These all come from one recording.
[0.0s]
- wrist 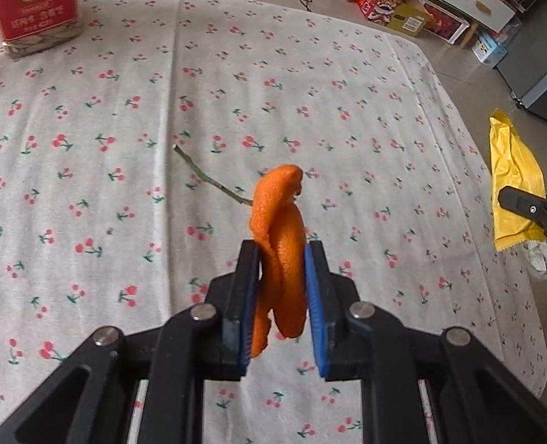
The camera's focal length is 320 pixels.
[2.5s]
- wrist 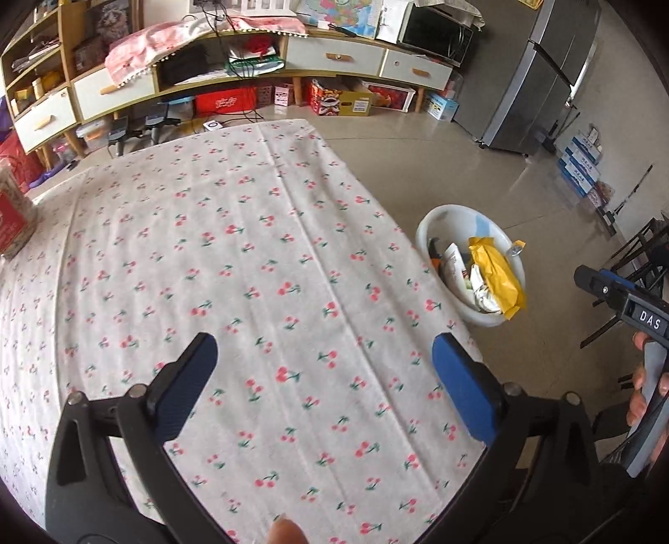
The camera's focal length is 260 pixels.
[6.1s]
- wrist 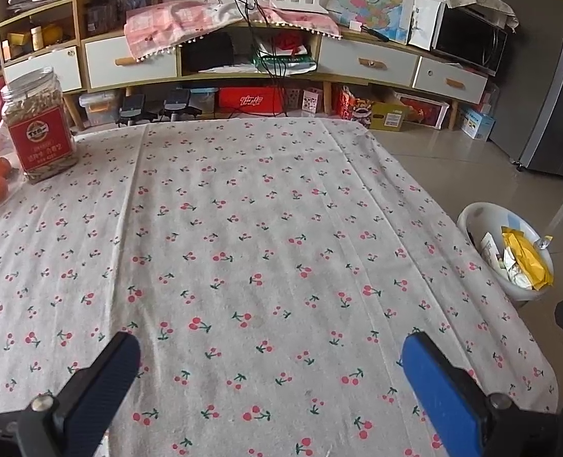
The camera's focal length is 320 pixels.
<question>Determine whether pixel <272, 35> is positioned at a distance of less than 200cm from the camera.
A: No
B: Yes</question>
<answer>B</answer>
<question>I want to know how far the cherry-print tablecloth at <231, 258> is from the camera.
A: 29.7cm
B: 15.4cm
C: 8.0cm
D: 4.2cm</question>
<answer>A</answer>
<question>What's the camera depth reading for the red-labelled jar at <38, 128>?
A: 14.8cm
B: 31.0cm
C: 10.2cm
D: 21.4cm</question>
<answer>B</answer>
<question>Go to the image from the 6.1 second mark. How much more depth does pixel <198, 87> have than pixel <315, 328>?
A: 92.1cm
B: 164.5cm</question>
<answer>A</answer>
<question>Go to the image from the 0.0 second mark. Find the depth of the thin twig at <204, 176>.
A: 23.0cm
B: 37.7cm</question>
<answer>A</answer>
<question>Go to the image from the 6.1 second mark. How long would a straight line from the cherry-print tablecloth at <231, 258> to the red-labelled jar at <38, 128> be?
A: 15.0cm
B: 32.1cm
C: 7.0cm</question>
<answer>B</answer>
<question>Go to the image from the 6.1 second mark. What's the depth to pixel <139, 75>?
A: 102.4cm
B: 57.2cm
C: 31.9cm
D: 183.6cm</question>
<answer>A</answer>
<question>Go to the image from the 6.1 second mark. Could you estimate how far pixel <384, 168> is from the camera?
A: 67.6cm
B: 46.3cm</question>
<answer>B</answer>
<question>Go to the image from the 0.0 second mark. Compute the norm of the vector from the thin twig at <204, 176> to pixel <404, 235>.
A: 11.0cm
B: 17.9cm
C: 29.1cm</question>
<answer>B</answer>
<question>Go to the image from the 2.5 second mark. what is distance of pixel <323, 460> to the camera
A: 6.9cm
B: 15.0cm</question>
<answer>B</answer>
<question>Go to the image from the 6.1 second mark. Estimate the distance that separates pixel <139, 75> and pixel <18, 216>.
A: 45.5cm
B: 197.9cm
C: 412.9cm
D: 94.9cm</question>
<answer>D</answer>
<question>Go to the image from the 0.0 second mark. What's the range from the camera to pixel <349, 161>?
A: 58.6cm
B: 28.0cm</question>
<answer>B</answer>
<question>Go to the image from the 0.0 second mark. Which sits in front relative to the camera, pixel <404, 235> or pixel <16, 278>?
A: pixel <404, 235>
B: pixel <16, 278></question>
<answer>B</answer>
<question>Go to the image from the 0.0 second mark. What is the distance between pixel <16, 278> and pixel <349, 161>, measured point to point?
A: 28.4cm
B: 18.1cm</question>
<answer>A</answer>
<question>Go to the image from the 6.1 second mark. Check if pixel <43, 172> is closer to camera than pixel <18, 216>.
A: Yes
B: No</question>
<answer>B</answer>
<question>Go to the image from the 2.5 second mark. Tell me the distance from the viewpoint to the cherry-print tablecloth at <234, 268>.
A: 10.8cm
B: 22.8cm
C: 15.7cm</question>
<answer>B</answer>
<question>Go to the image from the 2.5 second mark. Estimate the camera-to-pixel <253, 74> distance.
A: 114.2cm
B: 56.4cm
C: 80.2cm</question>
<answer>C</answer>
